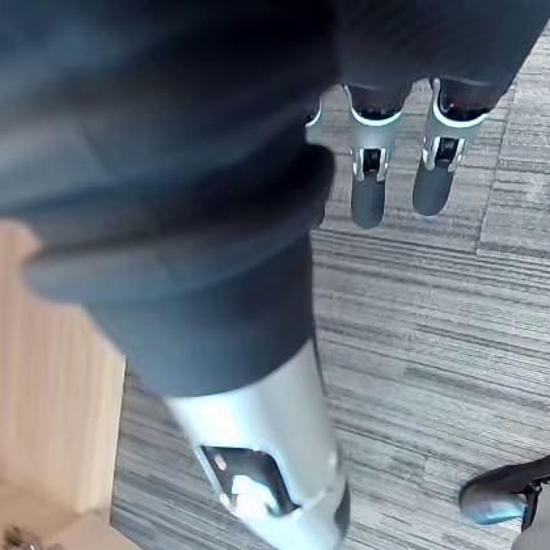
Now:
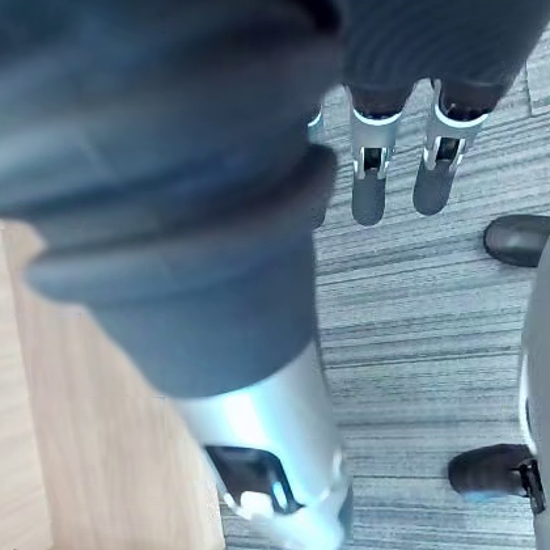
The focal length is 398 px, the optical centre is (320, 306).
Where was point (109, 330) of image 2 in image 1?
on the gripper
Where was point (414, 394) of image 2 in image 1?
hidden
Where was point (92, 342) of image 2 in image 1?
[35, 298]
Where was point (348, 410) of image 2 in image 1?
hidden
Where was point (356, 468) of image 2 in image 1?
hidden
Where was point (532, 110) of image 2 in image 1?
[478, 251]
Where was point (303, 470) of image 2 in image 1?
on the gripper
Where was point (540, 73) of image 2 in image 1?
[496, 221]
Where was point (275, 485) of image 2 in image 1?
on the gripper
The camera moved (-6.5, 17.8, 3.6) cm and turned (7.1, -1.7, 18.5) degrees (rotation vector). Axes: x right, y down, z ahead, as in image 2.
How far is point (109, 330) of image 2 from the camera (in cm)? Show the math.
In image 1: it moves with the camera, so can't triangulate
Estimated depth ≈ 5.5 cm
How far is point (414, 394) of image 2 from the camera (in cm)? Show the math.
In image 1: hidden, so can't triangulate
Estimated depth ≈ 60.4 cm
